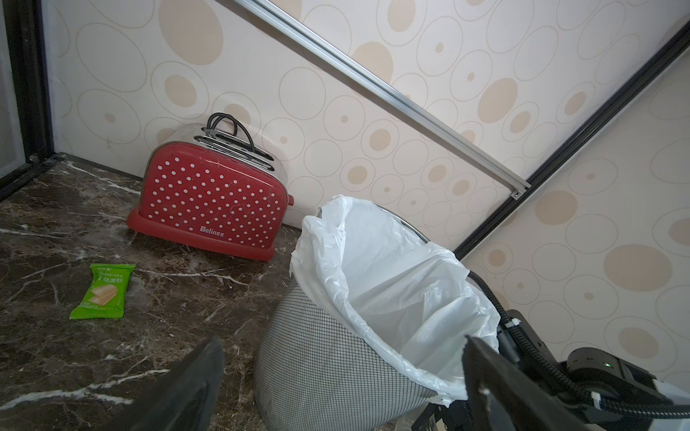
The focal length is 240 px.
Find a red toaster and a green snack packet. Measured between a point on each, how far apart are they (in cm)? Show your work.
Red toaster: pixel (214, 202), depth ≈ 45.4 cm
Green snack packet: pixel (104, 298), depth ≈ 35.0 cm
Offset in the image plane ≈ 17.3 cm
Depth offset = 45.4 − 35.0 = 10.4 cm
Straight-line distance = √(offset in the image plane² + depth offset²) = √(17.3² + 10.4²) = 20.2 cm
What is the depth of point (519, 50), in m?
0.568
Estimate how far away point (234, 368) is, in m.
0.383
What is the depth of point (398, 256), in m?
0.428
